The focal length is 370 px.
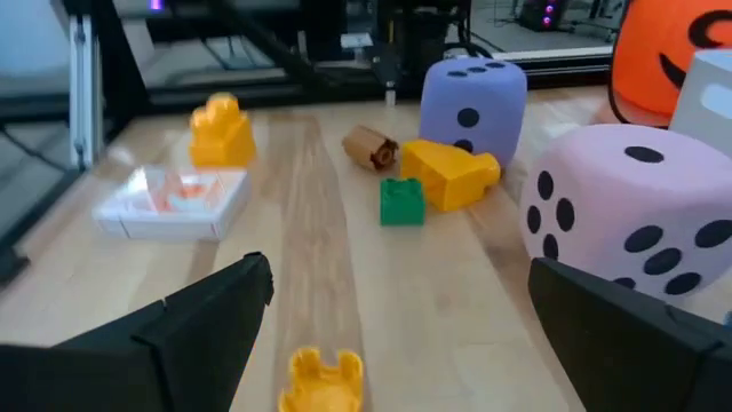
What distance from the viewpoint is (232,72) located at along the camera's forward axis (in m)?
0.51

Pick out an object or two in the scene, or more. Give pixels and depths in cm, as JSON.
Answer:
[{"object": "brick", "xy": [323, 378], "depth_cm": 16.9}]

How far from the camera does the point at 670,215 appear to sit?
165 millimetres

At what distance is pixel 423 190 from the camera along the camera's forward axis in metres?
0.29

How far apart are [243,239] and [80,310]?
0.10 m

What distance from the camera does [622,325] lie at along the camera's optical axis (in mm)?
73

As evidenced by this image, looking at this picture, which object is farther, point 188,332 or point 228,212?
point 228,212

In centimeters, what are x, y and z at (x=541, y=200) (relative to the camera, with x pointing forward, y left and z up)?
(21.6, -10.1, 0.4)

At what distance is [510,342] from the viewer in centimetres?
19.3

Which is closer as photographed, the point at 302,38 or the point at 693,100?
the point at 693,100

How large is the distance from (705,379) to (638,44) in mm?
457

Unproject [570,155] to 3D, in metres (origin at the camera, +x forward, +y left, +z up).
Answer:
(0.194, -0.106, 0.027)

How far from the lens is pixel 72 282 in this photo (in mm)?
234

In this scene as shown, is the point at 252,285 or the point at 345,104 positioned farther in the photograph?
the point at 345,104

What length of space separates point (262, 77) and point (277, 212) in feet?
0.87

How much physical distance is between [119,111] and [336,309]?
38.2 cm

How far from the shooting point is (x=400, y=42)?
0.46 metres

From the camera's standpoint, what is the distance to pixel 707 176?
0.17 metres
